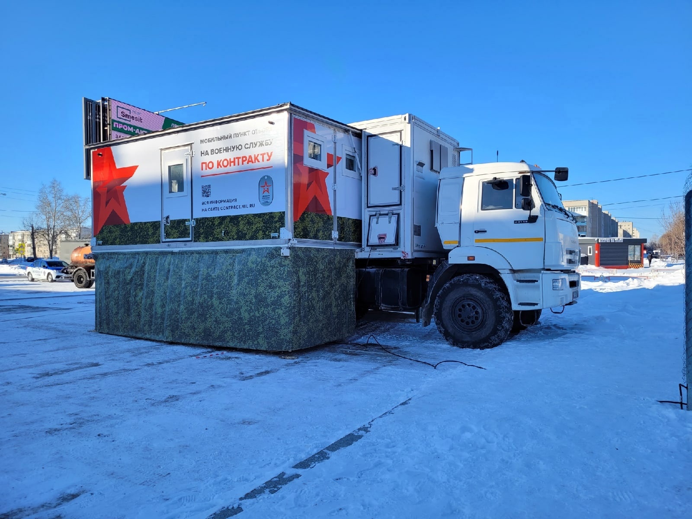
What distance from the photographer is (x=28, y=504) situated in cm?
301

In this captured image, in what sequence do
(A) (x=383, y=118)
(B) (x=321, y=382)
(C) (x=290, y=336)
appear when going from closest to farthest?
1. (B) (x=321, y=382)
2. (C) (x=290, y=336)
3. (A) (x=383, y=118)

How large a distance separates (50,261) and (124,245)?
27166 mm

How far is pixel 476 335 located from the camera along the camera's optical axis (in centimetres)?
783

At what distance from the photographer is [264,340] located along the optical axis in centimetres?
753

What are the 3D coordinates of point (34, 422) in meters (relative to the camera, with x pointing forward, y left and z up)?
(4.51, 2.87, -1.51)

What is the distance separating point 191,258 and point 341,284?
2606 mm

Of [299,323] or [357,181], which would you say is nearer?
[299,323]

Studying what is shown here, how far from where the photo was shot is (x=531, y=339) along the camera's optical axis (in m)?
8.59

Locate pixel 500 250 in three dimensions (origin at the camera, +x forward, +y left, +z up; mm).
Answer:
(7738, -2444, 141)

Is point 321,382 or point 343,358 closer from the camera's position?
point 321,382

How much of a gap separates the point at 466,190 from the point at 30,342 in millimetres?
8180

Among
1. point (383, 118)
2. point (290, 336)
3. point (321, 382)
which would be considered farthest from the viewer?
point (383, 118)

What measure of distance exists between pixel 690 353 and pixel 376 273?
513 cm

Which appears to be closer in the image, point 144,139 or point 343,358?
point 343,358

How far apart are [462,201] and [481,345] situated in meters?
2.35

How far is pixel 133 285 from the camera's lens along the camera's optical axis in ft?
30.2

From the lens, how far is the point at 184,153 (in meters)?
8.59

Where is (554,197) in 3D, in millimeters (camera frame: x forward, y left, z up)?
(8156, -3487, 1037)

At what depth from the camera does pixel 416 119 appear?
8.56 meters

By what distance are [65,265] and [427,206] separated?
31.8 metres

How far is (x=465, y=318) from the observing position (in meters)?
7.91

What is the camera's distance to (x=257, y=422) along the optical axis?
14.6ft
